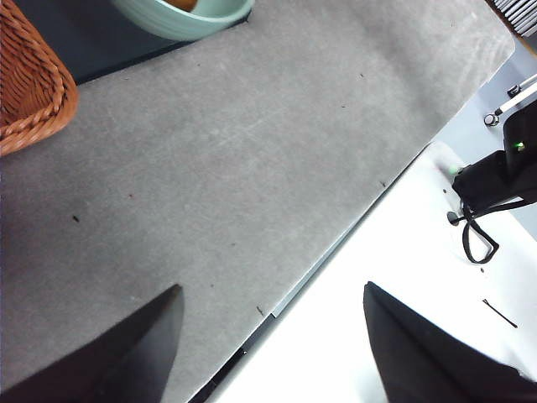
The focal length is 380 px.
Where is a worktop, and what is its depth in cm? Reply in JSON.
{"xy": [235, 168], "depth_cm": 35.9}
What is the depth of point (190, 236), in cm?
31.4
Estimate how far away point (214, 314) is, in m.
0.30
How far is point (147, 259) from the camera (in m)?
0.29
